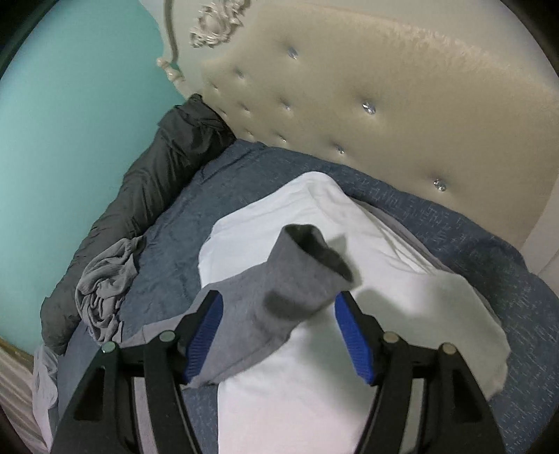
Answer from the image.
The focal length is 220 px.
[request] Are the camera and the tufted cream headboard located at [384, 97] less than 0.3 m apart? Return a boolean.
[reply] True
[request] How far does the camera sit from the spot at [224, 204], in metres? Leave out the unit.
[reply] 0.551
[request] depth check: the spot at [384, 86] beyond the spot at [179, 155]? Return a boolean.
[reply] False
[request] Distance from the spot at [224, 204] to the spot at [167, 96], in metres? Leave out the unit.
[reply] 0.760
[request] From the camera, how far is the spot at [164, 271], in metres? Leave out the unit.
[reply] 0.559
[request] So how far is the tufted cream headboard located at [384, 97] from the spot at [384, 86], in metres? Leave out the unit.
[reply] 0.016
